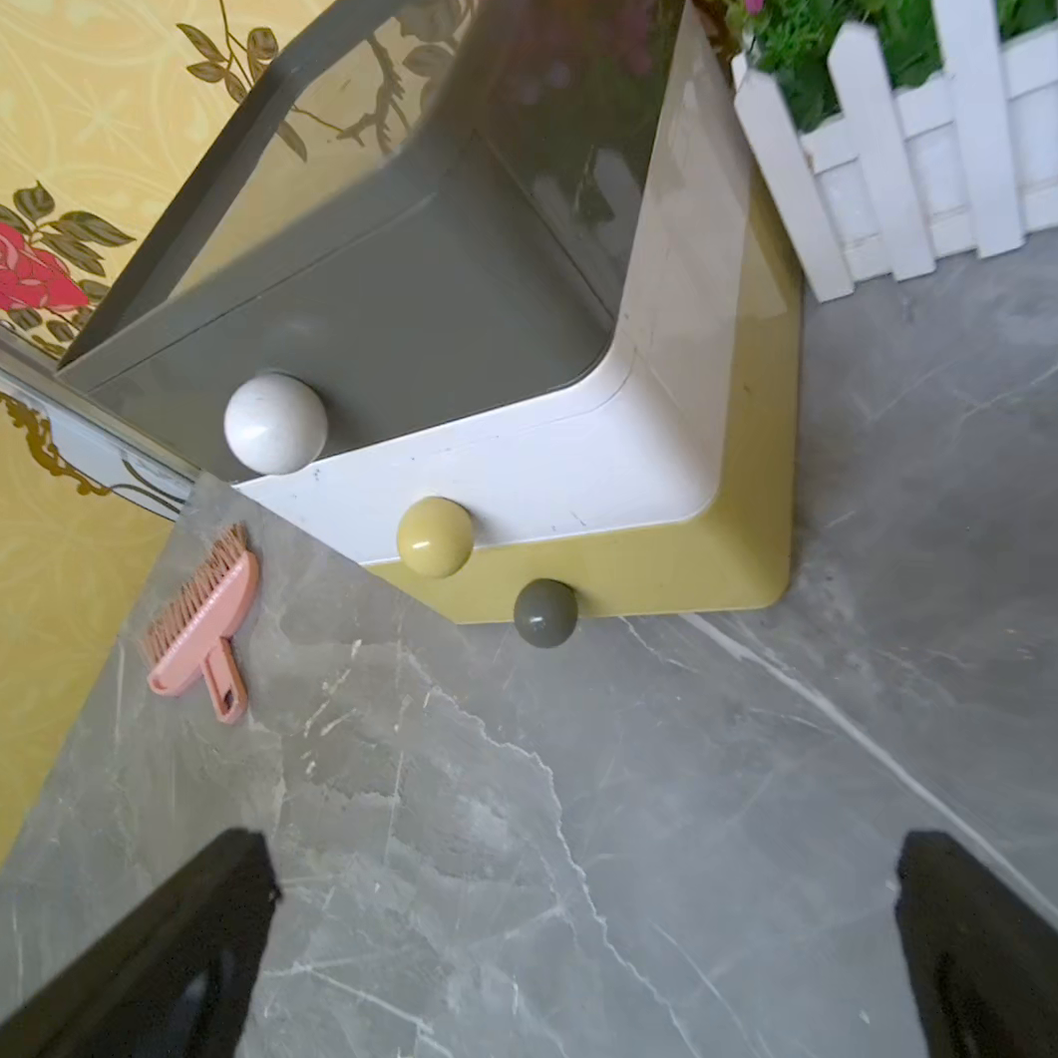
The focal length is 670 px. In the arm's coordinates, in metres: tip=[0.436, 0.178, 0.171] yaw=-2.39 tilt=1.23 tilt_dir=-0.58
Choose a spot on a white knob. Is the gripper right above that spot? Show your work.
White knob: pixel (274, 424)
Spot straight below the gripper: (878, 984)
Error right in the picture ≈ -0.094 m
Error up in the picture ≈ 0.116 m
Picture right, in the arm's axes = (cos(yaw), sin(yaw)) = (cos(-2.39), sin(-2.39)) = (-0.731, -0.683)
Picture up, in the arm's axes = (-sin(yaw), cos(yaw)) = (0.683, -0.731)
Move = error right × picture right + error up × picture up = -0.094 × (-0.731, -0.683) + 0.116 × (0.683, -0.731) = (0.148, -0.021) m
Target = tip + move = (0.436, 0.178) + (0.148, -0.021) = (0.584, 0.157) m
Length of the move = √(0.148² + (-0.021)²) = 0.149 m
Lined up (within 0.02 m)? 0.149 ≥ 0.02, so no
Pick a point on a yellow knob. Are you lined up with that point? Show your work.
Yellow knob: pixel (435, 534)
Spot straight below the gripper: (878, 984)
Error right in the picture ≈ -0.095 m
Error up in the picture ≈ 0.121 m
Picture right, in the arm's axes = (cos(yaw), sin(yaw)) = (cos(-2.39), sin(-2.39)) = (-0.731, -0.683)
Picture up, in the arm's axes = (-sin(yaw), cos(yaw)) = (0.683, -0.731)
Move = error right × picture right + error up × picture up = -0.095 × (-0.731, -0.683) + 0.121 × (0.683, -0.731) = (0.152, -0.024) m
Target = tip + move = (0.436, 0.178) + (0.152, -0.024) = (0.588, 0.154) m
Length of the move = √(0.152² + (-0.024)²) = 0.154 m
Lined up (within 0.02 m)? 0.154 ≥ 0.02, so no
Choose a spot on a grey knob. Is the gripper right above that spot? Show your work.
Grey knob: pixel (543, 613)
Spot straight below the gripper: (878, 984)
Error right in the picture ≈ -0.093 m
Error up in the picture ≈ 0.123 m
Picture right, in the arm's axes = (cos(yaw), sin(yaw)) = (cos(-2.39), sin(-2.39)) = (-0.731, -0.683)
Picture up, in the arm's axes = (-sin(yaw), cos(yaw)) = (0.683, -0.731)
Move = error right × picture right + error up × picture up = -0.093 × (-0.731, -0.683) + 0.123 × (0.683, -0.731) = (0.152, -0.026) m
Target = tip + move = (0.436, 0.178) + (0.152, -0.026) = (0.588, 0.152) m
Length of the move = √(0.152² + (-0.026)²) = 0.154 m
Lined up (within 0.02 m)? 0.154 ≥ 0.02, so no
